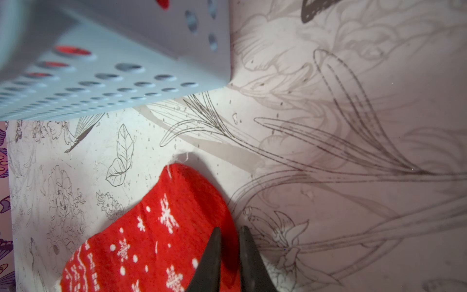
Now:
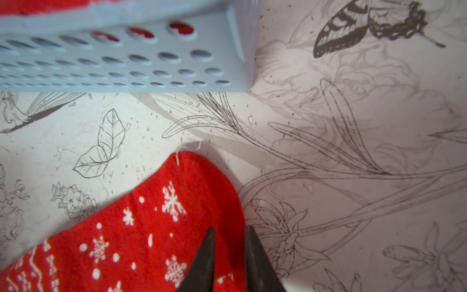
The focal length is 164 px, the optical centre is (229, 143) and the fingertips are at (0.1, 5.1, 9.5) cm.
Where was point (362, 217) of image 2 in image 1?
[387, 234]
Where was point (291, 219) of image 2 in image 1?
[289, 232]
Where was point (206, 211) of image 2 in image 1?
[195, 225]
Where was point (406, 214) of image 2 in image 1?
[464, 235]
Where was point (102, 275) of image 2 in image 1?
[127, 272]
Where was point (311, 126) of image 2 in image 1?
[306, 116]
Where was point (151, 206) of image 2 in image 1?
[155, 215]
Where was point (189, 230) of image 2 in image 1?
[182, 243]
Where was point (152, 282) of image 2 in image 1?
[158, 287]
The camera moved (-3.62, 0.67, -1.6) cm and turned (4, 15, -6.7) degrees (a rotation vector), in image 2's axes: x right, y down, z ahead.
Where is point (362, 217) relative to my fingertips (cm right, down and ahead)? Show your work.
In image 1: (387, 234)
Lens distortion: small
Corrected for the turn = (387, 234) rotated by (-4, -15, 6.7) degrees = (314, 245)
Shift in x = 314 - 362 = -48 px
Pixels from centre = 314 - 229 = 85 px
Depth = (focal length · move right - pixels from centre · move ahead) / shift = (164 · (-3.62) - 85 · (-1.6)) / (-48) = (-593.68 - (-136)) / (-48) = -457.68 / (-48) = 9.5 cm
Right of the camera ≈ 7.8 cm
Down from the camera ≈ 4.0 cm
Offset = (right, down, depth) - fingertips = (7.8, 4.0, 9.5) - (0.1, 5.1, 9.5) = (7.7, -1.1, 0.0) cm
Is that point where the fingertips would close? no
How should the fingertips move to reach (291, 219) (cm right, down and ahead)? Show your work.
In image 1: (289, 232)
Lens distortion: small
Corrected for the turn = (289, 232) rotated by (-4, -15, 6.7) degrees = (234, 246)
Shift in x = 234 - 291 = -57 px
Pixels from centre = 234 - 229 = 5 px
Depth = (focal length · move right - pixels from centre · move ahead) / shift = (164 · (-3.62) - 5 · (-1.6)) / (-57) = (-593.68 - (-8)) / (-57) = -585.68 / (-57) = 10.3 cm
Right of the camera ≈ 3.9 cm
Down from the camera ≈ 4.5 cm
Offset = (right, down, depth) - fingertips = (3.9, 4.5, 10.3) - (0.1, 5.1, 9.5) = (3.8, -0.6, 0.8) cm
Is that point where the fingertips would close? maybe
